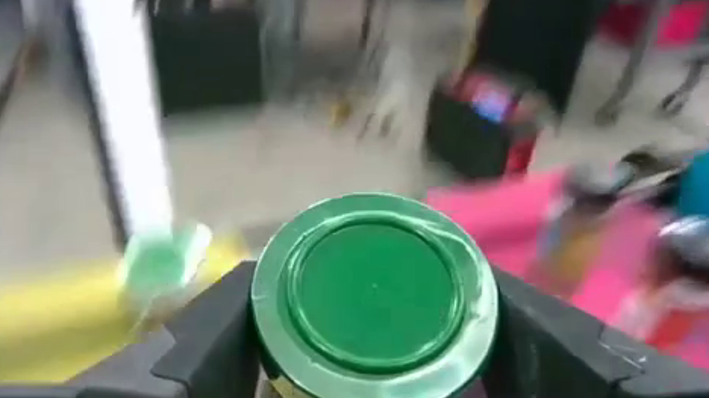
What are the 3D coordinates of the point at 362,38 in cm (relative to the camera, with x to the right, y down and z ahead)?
(5.4, -116.3, 355.7)

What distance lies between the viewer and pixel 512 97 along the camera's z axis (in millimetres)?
2080

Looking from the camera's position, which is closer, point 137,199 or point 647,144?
point 137,199

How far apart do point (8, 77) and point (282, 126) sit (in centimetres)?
192.9

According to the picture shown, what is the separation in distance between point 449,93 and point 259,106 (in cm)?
108.3

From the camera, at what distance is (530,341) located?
0.262ft

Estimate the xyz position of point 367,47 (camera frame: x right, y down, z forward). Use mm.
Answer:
(86, -1086, 3525)

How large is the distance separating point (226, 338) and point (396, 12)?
481.2 centimetres

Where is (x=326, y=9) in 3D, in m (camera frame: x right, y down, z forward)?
(-0.247, -1.631, 4.204)

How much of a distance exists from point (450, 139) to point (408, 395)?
2.17 metres

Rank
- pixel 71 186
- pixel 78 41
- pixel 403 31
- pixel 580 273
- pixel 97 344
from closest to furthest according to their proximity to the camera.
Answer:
pixel 97 344 < pixel 580 273 < pixel 78 41 < pixel 71 186 < pixel 403 31

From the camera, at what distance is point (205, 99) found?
8.164ft

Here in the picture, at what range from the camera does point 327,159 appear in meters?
2.34

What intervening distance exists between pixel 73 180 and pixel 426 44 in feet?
9.35

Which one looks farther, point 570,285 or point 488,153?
point 488,153

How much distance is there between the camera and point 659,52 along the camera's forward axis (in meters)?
2.96

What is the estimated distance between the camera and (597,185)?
37.1 cm

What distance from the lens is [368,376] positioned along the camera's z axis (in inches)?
3.10

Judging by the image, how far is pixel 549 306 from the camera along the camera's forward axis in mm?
84

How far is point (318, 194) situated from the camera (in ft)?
6.80

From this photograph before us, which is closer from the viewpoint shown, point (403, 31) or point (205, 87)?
point (205, 87)

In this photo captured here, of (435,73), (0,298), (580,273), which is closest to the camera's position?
(0,298)

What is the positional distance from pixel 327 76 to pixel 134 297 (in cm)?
310.1
